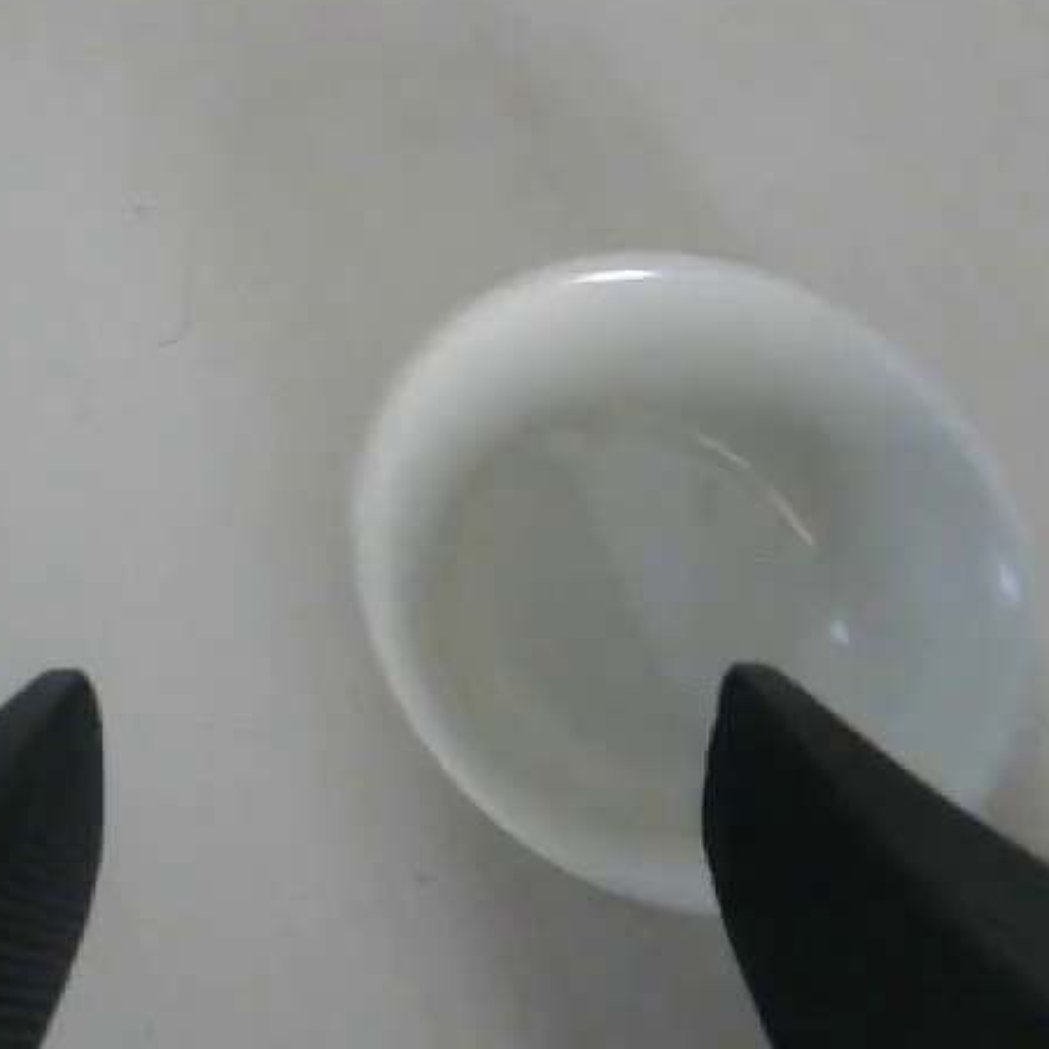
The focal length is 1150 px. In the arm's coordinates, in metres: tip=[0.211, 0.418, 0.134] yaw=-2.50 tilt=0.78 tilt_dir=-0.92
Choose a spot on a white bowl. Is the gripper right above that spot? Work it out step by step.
White bowl: at (656, 472)
Spot straight below the gripper: (400, 856)
Offset right in the picture ≈ 0.061 m
Offset up in the picture ≈ 0.090 m
Picture right, in the arm's axes = (cos(yaw), sin(yaw)) = (cos(-2.50), sin(-2.50)) = (-0.801, -0.598)
Picture up, in the arm's axes = (-sin(yaw), cos(yaw)) = (0.598, -0.801)
Move = offset right × picture right + offset up × picture up = 0.061 × (-0.801, -0.598) + 0.090 × (0.598, -0.801) = (0.005, -0.109) m
Goal = tip + move = (0.211, 0.418) + (0.005, -0.109) = (0.216, 0.309) m
Length of the move = √(0.005² + (-0.109)²) = 0.109 m
Lined up (within 0.02 m)? 0.109 ≥ 0.02, so no
